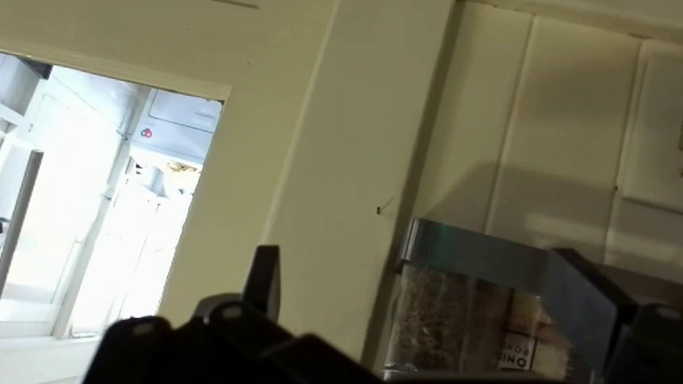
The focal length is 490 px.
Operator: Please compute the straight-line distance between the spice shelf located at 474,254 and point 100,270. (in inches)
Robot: 137.4 inches
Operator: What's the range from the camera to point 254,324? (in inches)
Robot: 4.3 inches
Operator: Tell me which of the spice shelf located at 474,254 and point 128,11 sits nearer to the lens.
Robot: the spice shelf located at 474,254
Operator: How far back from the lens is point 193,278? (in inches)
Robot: 18.6 inches
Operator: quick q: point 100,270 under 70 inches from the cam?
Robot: no
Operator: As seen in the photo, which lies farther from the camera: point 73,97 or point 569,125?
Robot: point 73,97
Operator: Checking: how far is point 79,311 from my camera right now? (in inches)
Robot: 123.7 inches
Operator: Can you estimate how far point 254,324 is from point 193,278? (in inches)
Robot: 15.3 inches
